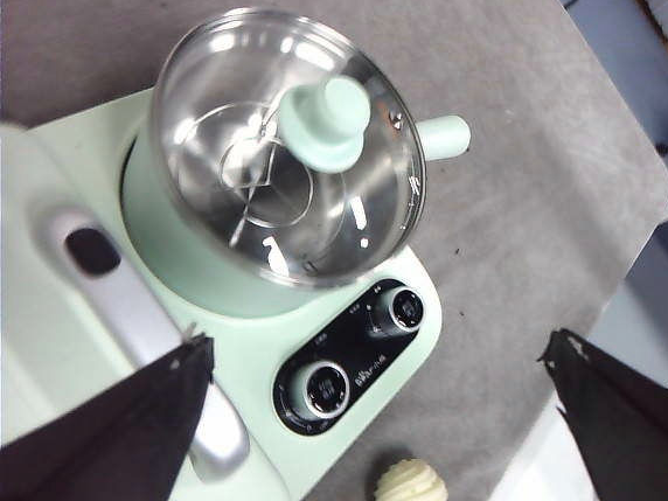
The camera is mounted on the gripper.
Query: Horizontally speaking, is the ridged round bun right of the tool tip? Return a boolean.
Result: true
Query: Could you estimate how far the ridged round bun is from the camera? I need it in centimeters. Number only.
Result: 38.2
Query: What up/down adjustment of the end effector, in its own frame, centers it on the ridged round bun? I need it in centimeters.
Result: down by 23.7
